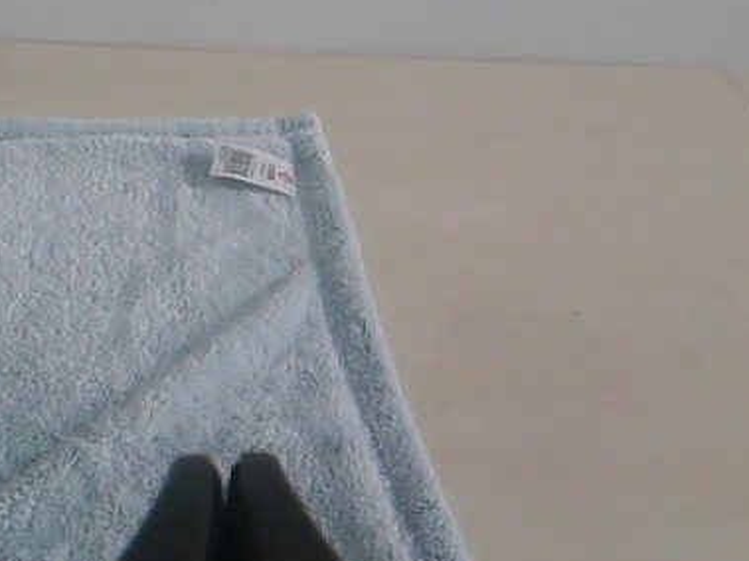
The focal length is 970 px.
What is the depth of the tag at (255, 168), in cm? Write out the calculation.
Physical size: about 4.5 cm
Opposite edges: (214, 158), (295, 178)
Size in pixels = sqrt((295 - 214)^2 + (178 - 158)^2) = 83 px
Distance = focal length * physical size / size in pixels = 970 * 4.5 / 83 = 52.6 cm
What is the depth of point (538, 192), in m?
0.53
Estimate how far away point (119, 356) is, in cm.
39.6
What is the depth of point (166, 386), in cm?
38.3
